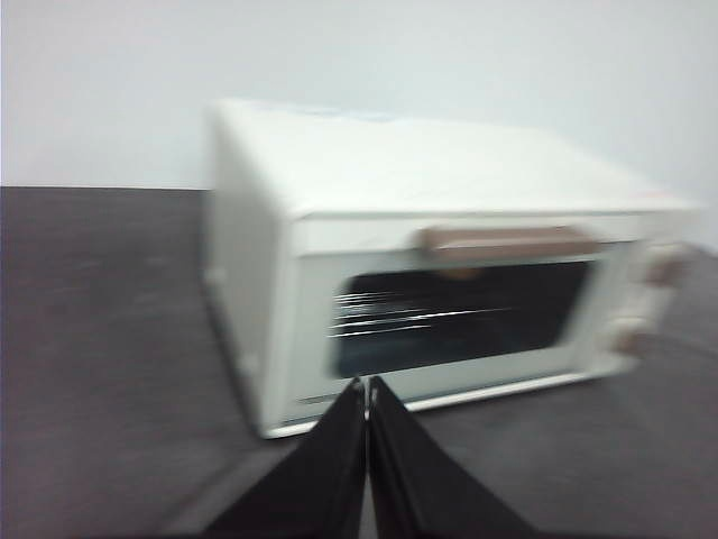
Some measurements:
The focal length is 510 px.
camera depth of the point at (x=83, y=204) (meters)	0.629
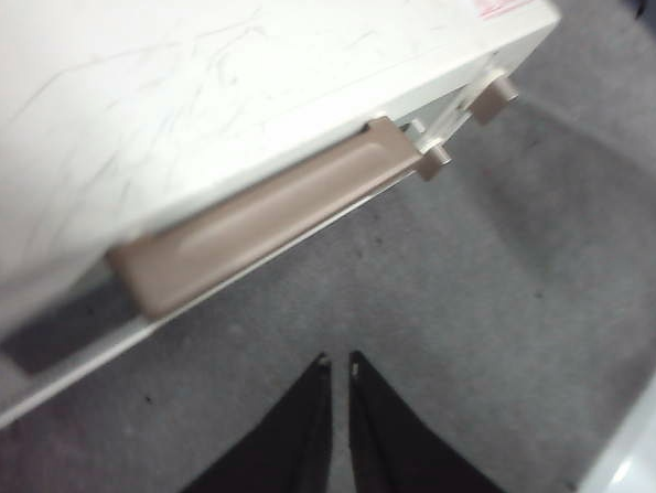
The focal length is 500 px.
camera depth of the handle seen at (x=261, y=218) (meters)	0.186
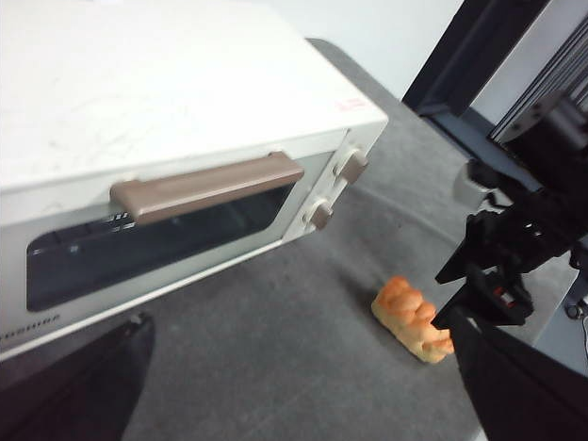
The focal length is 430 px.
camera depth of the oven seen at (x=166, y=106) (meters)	0.284
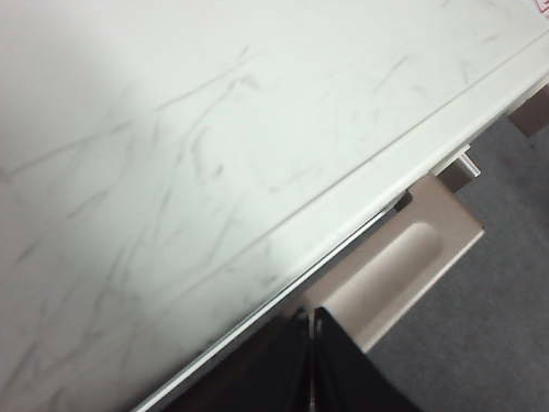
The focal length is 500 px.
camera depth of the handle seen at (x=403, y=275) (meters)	0.139
